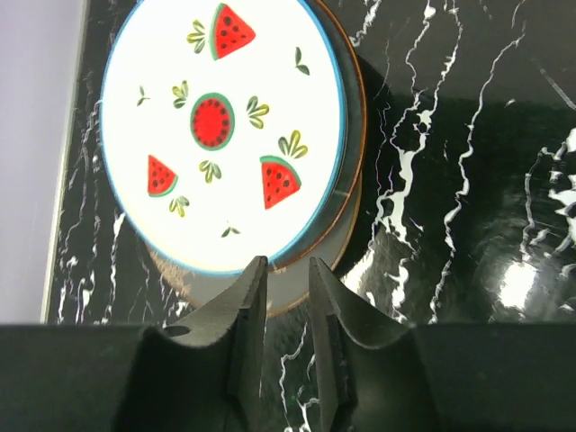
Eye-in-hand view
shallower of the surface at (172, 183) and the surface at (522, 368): the surface at (522, 368)
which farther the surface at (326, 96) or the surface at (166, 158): the surface at (166, 158)
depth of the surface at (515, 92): 0.21 meters
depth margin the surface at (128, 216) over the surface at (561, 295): 0.09 meters
